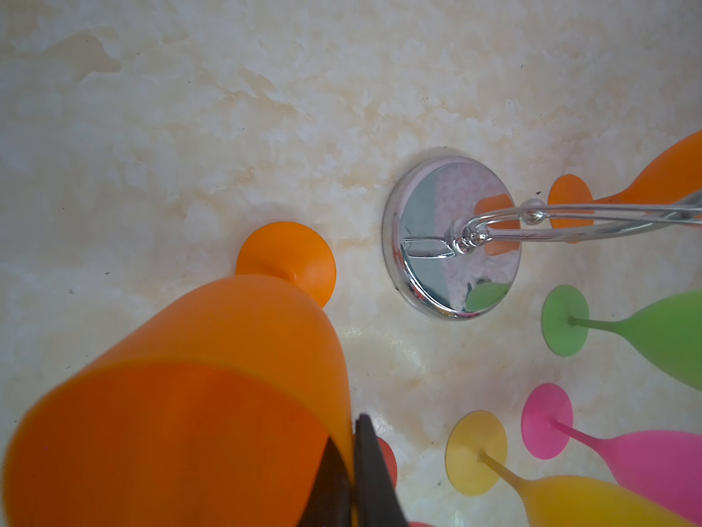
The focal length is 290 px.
Input: Give an estimate of the distance between the spot at pixel (124, 232) and the spot at pixel (47, 74).
(a) 7 cm
(b) 15 cm
(c) 11 cm
Output: c
Input: Range to the spot at pixel (176, 115)?
(a) 51 cm
(b) 22 cm
(c) 33 cm
Output: b
Input: If you measured from the camera, would the spot at pixel (560, 303) or the spot at pixel (431, 344) be closer?
(a) the spot at pixel (431, 344)
(b) the spot at pixel (560, 303)
Output: a
Input: Pick the nearer of the spot at pixel (47, 74) and the spot at pixel (622, 26).
(a) the spot at pixel (47, 74)
(b) the spot at pixel (622, 26)
Output: a
Input: What's the camera's distance to the spot at pixel (124, 232)?
(a) 38 cm
(b) 20 cm
Output: b
Input: What distance separates the spot at pixel (331, 315) from the camera?
(a) 37 cm
(b) 25 cm
Output: b
